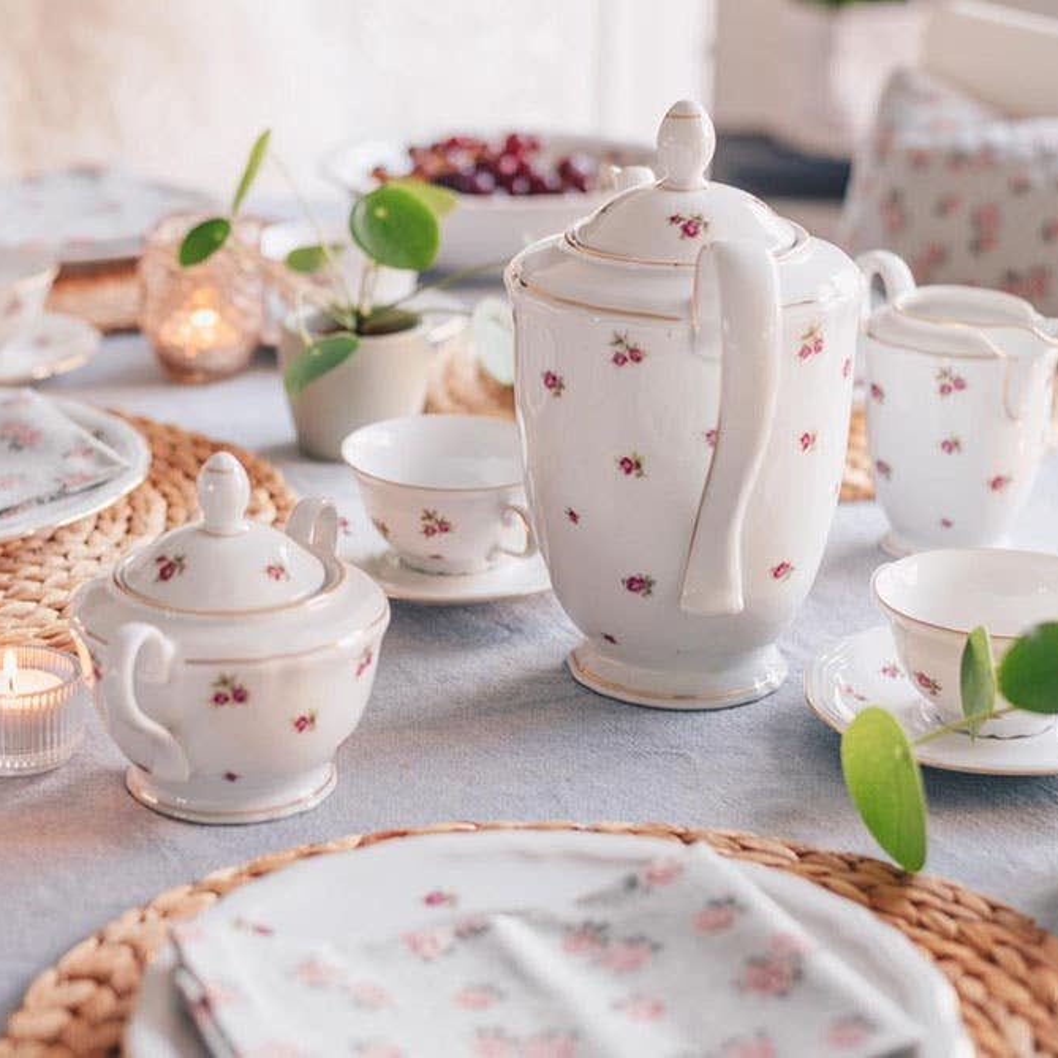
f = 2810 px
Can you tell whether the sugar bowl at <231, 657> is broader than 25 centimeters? no
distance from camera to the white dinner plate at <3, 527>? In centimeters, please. around 131.5 centimeters
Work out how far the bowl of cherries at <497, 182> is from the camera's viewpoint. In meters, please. around 1.737 meters
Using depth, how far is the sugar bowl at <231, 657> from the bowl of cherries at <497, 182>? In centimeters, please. around 73.0 centimeters
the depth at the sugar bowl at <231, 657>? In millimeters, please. around 1067 millimeters
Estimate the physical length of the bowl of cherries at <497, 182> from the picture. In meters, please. around 0.198 meters
